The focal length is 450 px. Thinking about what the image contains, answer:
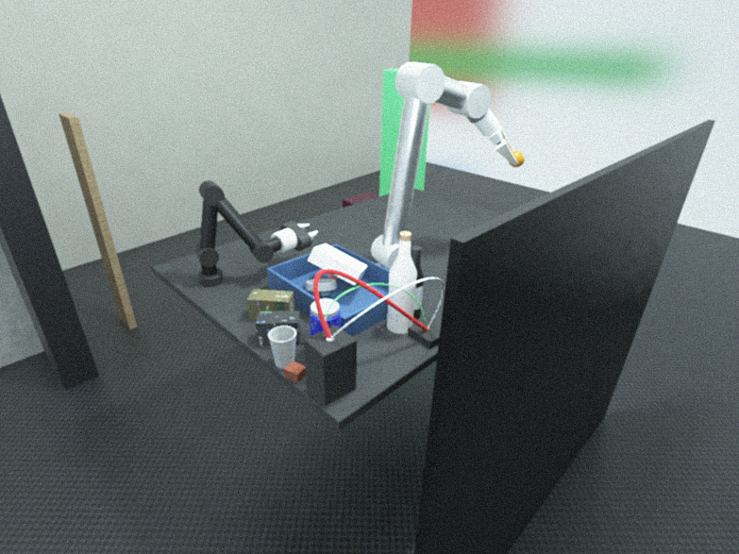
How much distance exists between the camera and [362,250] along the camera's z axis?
1797mm

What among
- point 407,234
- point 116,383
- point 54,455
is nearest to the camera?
point 407,234

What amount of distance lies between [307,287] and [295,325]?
262 mm

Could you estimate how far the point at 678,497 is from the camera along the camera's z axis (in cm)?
180.5

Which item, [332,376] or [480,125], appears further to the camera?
[480,125]

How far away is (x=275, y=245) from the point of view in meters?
1.519

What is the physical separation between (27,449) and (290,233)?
1567 millimetres

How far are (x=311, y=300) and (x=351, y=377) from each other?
341 millimetres

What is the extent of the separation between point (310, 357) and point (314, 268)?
0.639m

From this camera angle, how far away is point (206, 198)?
138.8 cm

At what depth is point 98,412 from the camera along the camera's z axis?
2141 millimetres

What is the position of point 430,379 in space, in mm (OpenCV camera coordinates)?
(328, 553, 2393)

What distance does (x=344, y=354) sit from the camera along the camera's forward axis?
1.016 meters

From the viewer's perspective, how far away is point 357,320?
1.272 m

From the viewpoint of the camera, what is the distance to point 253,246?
147.5 cm

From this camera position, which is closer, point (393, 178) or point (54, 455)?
point (393, 178)

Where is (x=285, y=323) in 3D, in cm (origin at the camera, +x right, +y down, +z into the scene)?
(-22.9, 12.6, 120.8)

